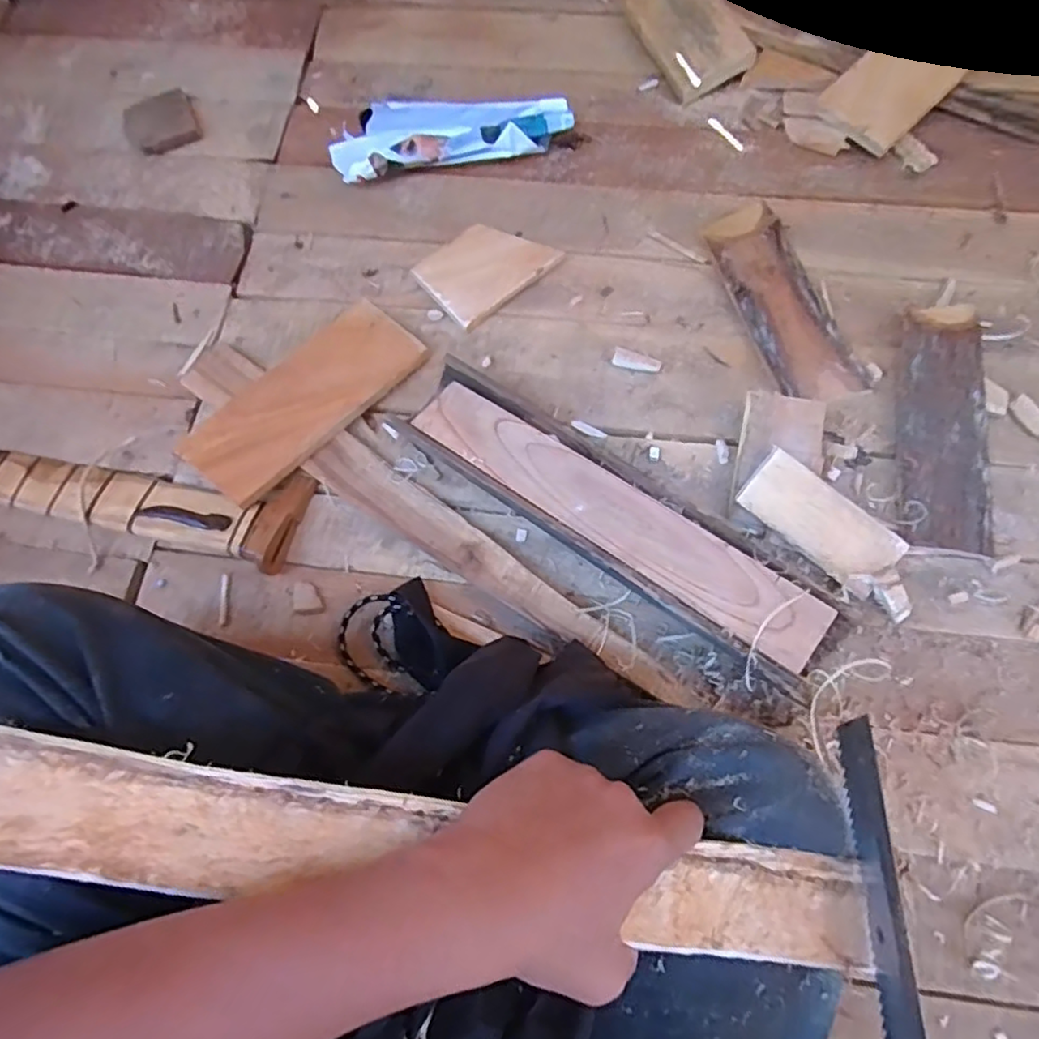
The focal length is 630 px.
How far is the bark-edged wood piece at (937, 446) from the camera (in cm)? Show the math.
Edges: (935, 309), (946, 550)
True span ≈ 22.4 cm
Span in the image = √((946 − 935)² + (550 − 309)²) = 241 px
Distance from the camera = focal length × true span ÷ span in the image = 630 × 22.4 ÷ 241 = 58.6 cm
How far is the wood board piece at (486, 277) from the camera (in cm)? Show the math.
Edges: (456, 324), (556, 249)
True span ≈ 13.3 cm
Span in the image = √((556 − 456)² + (324 − 249)²) = 125 px
Distance from the camera = focal length × true span ÷ span in the image = 630 × 13.3 ÷ 125 = 67.0 cm
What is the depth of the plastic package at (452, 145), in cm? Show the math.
Edges: (328, 148), (571, 111)
True span ≈ 27.8 cm
Span in the image = √((571 − 328)² + (148 − 111)²) = 246 px
Distance from the camera = focal length × true span ÷ span in the image = 630 × 27.8 ÷ 246 = 71.2 cm
